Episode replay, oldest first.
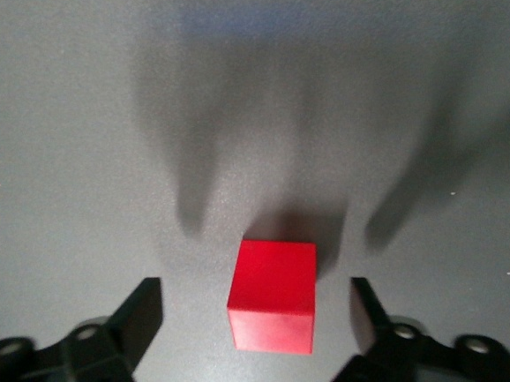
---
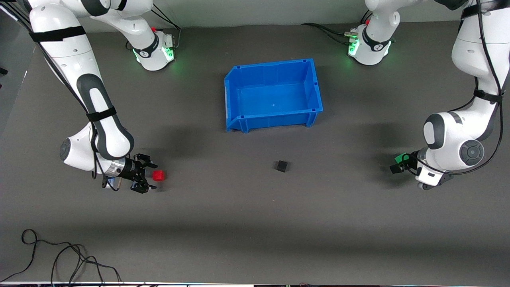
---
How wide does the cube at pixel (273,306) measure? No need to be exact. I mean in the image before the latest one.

3 cm

